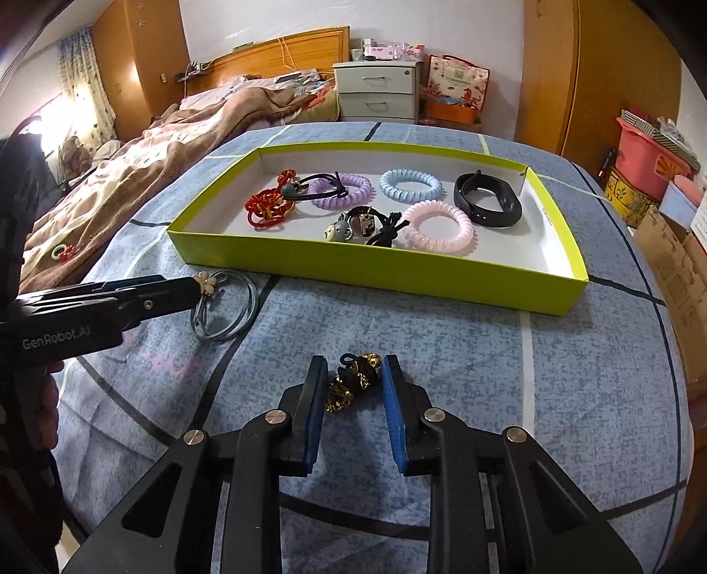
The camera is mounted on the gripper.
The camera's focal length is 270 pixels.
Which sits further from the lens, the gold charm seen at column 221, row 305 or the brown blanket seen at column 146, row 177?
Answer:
the brown blanket
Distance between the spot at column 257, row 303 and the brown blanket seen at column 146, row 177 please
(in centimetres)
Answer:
69.7 centimetres
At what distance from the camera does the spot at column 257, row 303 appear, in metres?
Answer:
0.155 metres
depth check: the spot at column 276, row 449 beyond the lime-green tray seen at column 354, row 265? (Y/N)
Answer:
N
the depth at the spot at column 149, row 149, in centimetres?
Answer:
83.3 centimetres
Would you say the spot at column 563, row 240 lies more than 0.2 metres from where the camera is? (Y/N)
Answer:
N
